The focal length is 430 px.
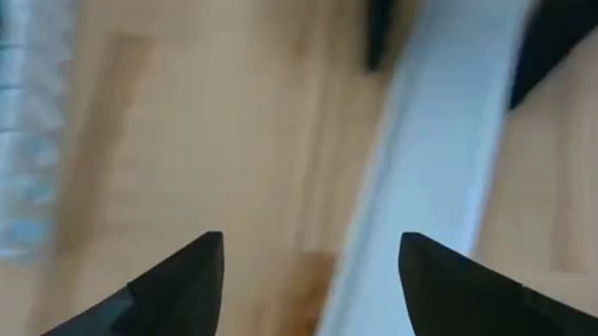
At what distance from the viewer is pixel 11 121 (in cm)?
17.8

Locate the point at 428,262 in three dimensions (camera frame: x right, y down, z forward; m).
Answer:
(0.026, 0.019, 0.089)

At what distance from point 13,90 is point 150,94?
0.190ft

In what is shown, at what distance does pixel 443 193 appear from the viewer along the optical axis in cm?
22.6

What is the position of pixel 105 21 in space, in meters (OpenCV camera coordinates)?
(-0.095, -0.072, 0.207)

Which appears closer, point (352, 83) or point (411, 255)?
point (411, 255)

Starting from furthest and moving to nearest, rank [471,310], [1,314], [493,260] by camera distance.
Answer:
[493,260] → [1,314] → [471,310]

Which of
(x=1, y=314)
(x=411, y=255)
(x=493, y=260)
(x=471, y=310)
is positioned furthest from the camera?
(x=493, y=260)

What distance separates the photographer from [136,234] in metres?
0.19

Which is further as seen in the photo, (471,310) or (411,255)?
(411,255)

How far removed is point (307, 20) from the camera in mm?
232

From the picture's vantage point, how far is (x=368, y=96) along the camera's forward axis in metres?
0.23

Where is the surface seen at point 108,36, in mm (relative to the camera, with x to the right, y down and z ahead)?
(-94, -65, 206)

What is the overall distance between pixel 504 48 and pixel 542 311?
0.712 ft

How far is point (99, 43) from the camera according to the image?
0.670 feet

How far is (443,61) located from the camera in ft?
0.79

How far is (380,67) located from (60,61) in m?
0.16

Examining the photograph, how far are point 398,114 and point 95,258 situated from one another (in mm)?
164

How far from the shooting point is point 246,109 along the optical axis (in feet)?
0.70

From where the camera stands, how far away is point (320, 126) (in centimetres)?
22.0

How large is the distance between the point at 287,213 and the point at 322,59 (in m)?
0.08

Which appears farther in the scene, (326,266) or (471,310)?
(326,266)

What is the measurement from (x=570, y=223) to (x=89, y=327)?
0.25 meters
